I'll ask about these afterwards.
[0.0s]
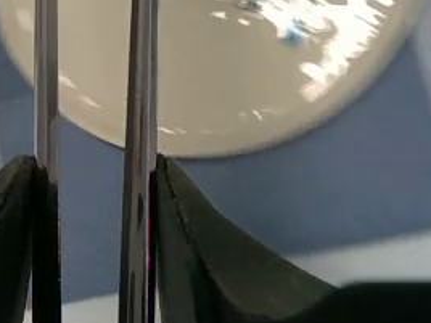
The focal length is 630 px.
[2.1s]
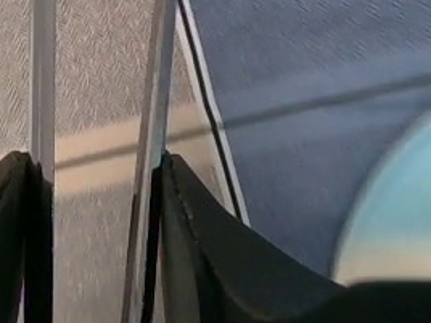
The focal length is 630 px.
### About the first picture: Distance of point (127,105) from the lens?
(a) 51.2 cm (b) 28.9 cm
b

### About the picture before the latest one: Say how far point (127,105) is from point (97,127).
2.0 cm

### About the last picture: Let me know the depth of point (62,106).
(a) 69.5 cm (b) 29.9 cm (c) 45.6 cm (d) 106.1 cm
b

